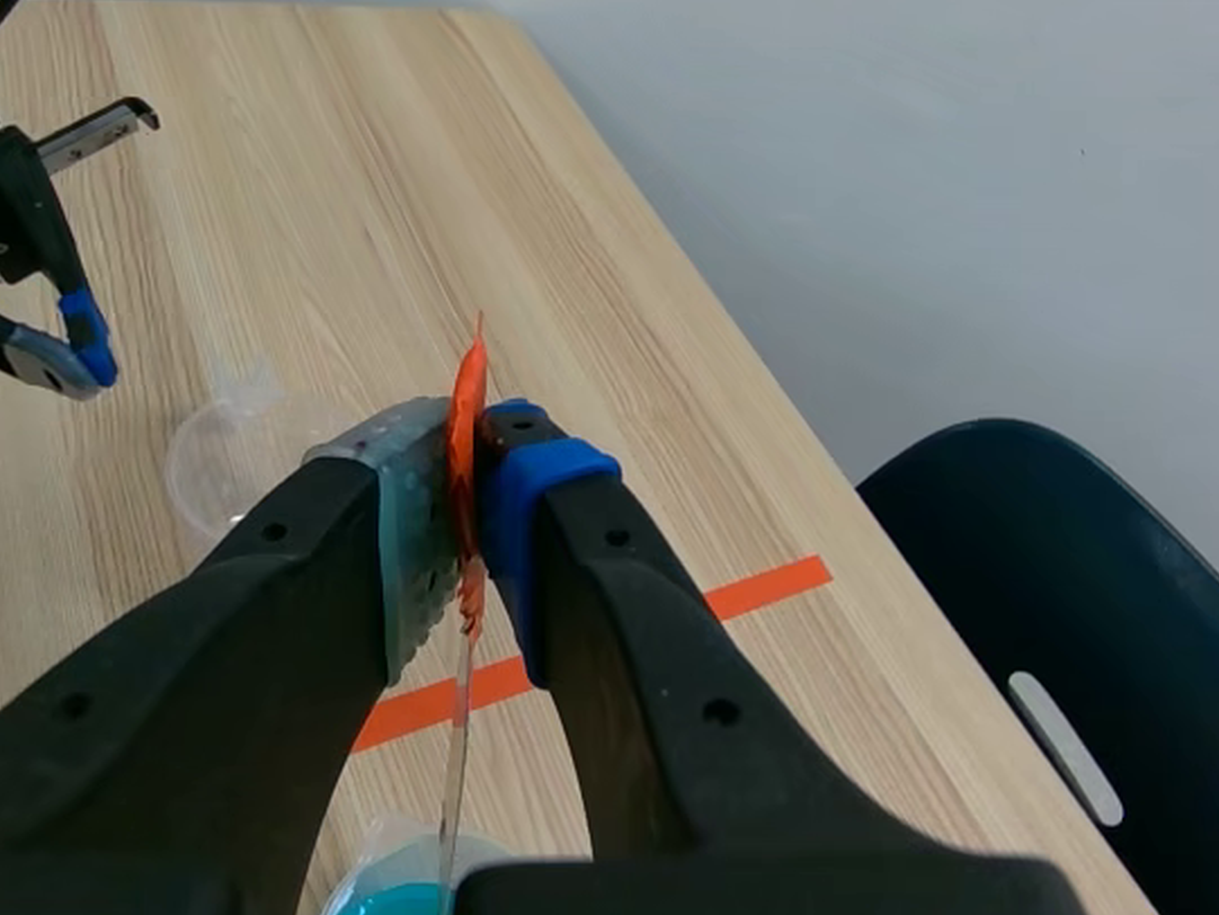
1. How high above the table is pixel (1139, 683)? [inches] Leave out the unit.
0.7
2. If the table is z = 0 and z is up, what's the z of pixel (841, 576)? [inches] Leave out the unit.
0.0
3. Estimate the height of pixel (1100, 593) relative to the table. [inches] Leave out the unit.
1.2
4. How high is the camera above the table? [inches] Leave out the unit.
17.6
